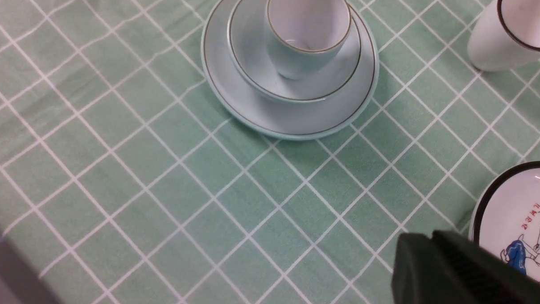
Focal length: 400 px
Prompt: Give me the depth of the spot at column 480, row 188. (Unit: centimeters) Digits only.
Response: 42.4

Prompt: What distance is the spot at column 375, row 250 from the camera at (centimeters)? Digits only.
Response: 39.0

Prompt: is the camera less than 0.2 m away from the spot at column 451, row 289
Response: Yes

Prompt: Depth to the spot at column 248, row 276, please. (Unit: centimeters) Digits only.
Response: 36.7

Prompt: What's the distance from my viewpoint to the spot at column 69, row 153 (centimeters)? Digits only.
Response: 37.4

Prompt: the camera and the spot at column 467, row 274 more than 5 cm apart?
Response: Yes

